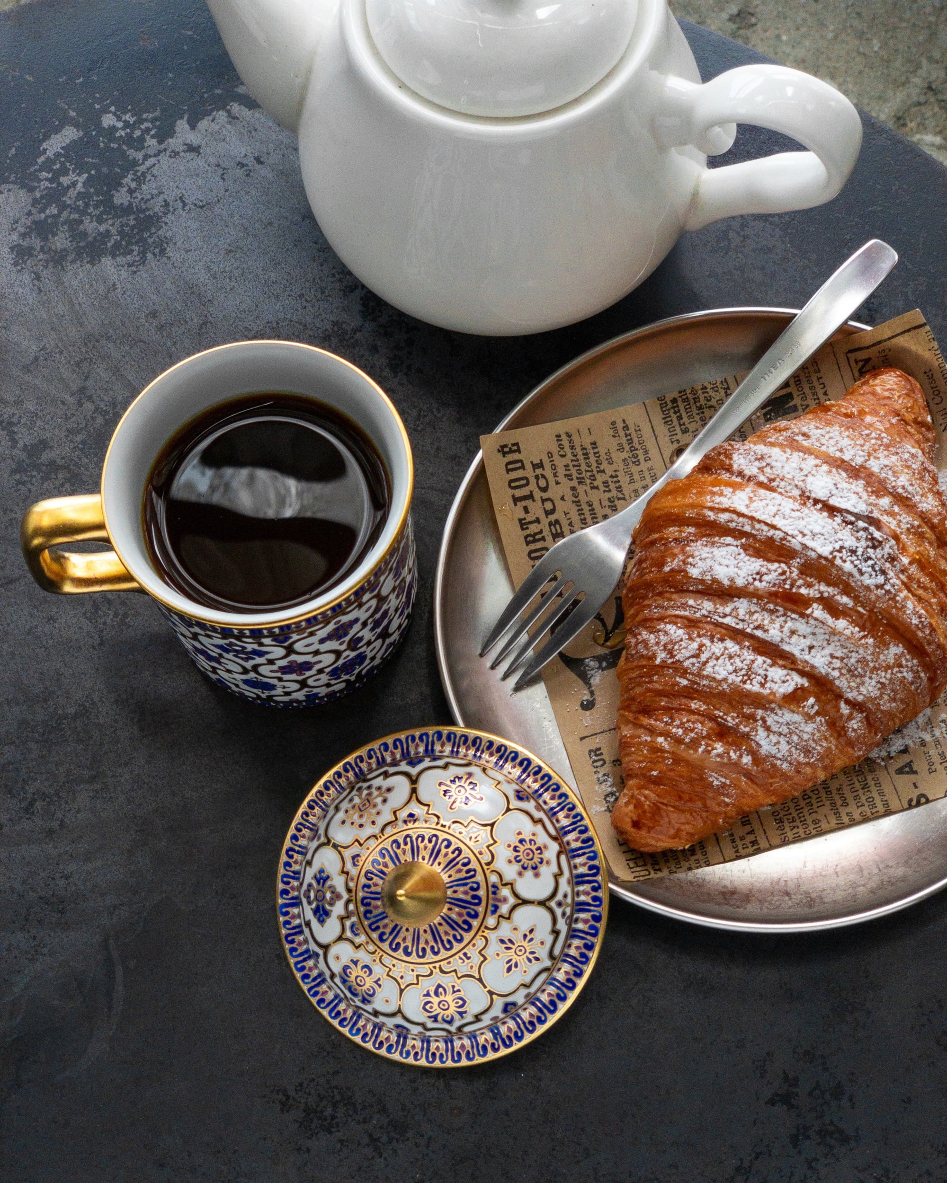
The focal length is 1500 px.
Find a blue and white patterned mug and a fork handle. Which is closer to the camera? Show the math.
Blue and white patterned mug: at (243, 639), depth ≈ 35.1 cm
Fork handle: at (782, 358), depth ≈ 41.5 cm
Comparison: 35.1 < 41.5
Closer: blue and white patterned mug
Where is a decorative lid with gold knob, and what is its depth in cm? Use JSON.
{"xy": [441, 896], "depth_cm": 39.8}
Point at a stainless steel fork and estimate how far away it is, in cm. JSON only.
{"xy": [612, 536], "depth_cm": 41.4}
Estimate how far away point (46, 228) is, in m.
0.445
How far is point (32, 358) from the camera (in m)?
0.440
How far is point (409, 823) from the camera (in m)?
0.402
